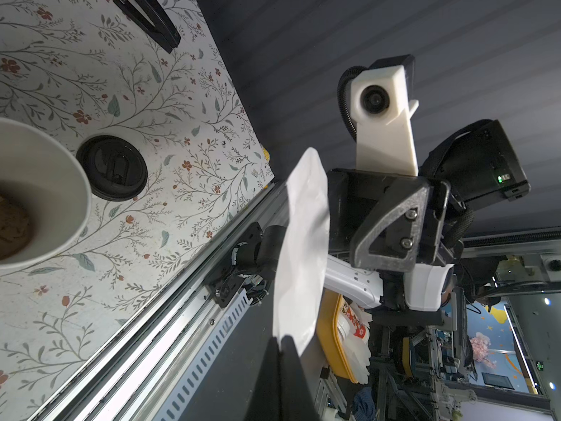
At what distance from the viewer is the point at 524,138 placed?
0.491 m

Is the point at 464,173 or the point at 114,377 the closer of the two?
the point at 464,173

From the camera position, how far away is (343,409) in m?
0.751

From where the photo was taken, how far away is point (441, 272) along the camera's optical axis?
1.059ft

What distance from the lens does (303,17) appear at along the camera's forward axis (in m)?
0.535

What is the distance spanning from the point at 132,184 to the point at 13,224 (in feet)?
0.486

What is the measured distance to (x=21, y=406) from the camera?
23.8 centimetres

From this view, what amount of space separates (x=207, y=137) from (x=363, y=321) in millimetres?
711

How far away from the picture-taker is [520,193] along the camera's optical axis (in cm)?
19.6

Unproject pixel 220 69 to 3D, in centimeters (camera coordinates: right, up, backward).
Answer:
(-14.4, 31.8, -57.8)

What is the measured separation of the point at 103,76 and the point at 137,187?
16.5 cm

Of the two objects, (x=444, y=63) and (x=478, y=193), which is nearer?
(x=478, y=193)

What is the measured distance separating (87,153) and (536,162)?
803 millimetres

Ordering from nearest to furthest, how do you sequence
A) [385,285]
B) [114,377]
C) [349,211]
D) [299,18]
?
[349,211] → [114,377] → [385,285] → [299,18]

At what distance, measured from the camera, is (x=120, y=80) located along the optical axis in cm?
37.9

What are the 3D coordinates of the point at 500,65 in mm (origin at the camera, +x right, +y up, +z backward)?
(409, 252, -455)

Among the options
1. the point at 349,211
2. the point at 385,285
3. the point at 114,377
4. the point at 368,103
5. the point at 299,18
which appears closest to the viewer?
the point at 368,103

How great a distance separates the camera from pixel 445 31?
461mm

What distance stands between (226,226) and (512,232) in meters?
0.673

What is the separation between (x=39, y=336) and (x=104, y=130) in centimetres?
25.3

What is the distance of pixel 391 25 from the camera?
486mm

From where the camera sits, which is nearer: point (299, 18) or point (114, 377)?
point (114, 377)

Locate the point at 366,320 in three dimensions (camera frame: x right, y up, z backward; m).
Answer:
(0.289, -0.347, -0.813)
